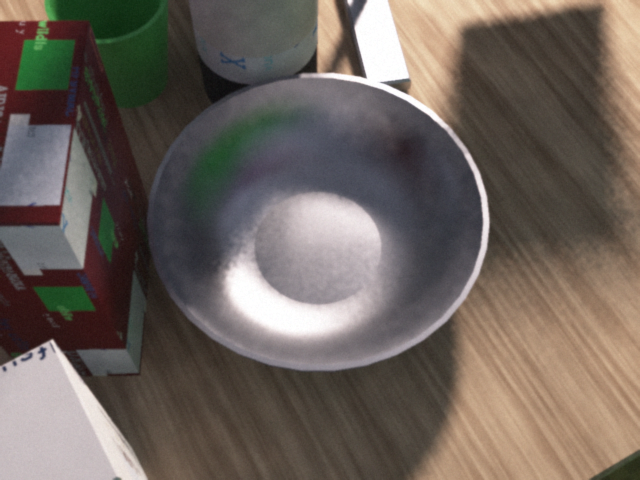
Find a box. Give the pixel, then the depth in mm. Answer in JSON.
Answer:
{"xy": [68, 204], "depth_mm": 333}

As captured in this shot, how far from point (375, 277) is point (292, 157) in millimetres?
93

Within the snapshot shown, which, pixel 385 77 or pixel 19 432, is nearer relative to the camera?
pixel 19 432

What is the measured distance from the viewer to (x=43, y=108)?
34.5 cm

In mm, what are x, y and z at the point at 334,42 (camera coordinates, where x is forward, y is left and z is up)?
(586, -10, 135)

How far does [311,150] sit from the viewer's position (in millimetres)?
531

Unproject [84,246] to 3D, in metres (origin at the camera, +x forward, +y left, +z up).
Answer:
(0.357, 0.098, -0.003)

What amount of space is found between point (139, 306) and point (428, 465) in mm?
178

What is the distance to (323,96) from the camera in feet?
1.705

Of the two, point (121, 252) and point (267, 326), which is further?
point (267, 326)

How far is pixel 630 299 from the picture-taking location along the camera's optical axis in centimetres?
49.9

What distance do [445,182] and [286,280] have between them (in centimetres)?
10.9

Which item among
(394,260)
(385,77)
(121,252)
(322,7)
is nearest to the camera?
(121,252)

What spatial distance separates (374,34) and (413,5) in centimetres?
4.9

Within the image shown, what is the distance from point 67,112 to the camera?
34.4 centimetres

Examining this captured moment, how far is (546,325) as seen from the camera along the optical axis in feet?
1.609

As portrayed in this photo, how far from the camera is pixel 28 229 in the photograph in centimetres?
32.4

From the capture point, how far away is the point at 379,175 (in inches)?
20.66
